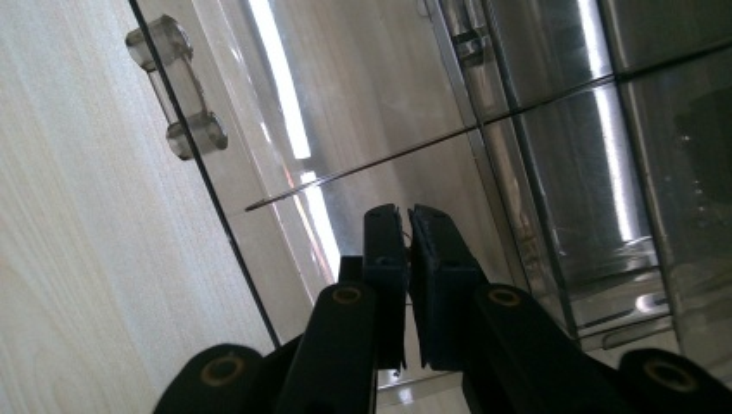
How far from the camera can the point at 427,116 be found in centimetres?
14.1

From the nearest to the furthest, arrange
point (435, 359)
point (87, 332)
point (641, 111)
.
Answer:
point (435, 359)
point (641, 111)
point (87, 332)

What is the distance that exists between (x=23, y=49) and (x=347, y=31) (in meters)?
0.118

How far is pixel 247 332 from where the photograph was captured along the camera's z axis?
15.3cm

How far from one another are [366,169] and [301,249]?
0.133 ft

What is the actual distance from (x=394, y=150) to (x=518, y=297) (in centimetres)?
8.5

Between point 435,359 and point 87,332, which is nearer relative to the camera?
point 435,359

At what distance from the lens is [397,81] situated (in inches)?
5.48

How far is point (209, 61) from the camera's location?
0.137 meters

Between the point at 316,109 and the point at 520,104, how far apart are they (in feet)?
0.251

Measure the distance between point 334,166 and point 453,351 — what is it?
0.282 feet

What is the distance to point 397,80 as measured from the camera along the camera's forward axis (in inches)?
5.48

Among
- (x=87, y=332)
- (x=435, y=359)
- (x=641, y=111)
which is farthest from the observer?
(x=87, y=332)

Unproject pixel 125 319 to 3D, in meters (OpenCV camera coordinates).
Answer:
(-0.098, 0.046, 0.152)

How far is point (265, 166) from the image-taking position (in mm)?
143

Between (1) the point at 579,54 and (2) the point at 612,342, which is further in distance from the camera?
(2) the point at 612,342

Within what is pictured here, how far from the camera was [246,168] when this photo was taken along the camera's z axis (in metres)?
0.143

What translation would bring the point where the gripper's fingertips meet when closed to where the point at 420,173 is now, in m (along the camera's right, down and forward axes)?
(0.012, -0.019, 0.032)

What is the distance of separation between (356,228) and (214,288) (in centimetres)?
6.2

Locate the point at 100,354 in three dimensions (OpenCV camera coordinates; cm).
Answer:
(-10.9, 6.1, 15.4)

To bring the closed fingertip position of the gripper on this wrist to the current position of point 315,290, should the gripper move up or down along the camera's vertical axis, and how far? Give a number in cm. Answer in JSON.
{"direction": "down", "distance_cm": 2.7}

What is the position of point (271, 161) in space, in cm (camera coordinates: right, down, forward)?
(-3.6, -1.7, 14.3)

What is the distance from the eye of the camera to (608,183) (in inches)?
5.49

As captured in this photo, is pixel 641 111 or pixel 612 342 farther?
pixel 612 342

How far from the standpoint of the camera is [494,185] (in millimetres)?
146

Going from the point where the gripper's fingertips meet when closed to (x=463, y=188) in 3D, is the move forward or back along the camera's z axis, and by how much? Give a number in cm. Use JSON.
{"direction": "forward", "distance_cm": 3.3}

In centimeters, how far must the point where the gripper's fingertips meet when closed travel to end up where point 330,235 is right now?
4.2
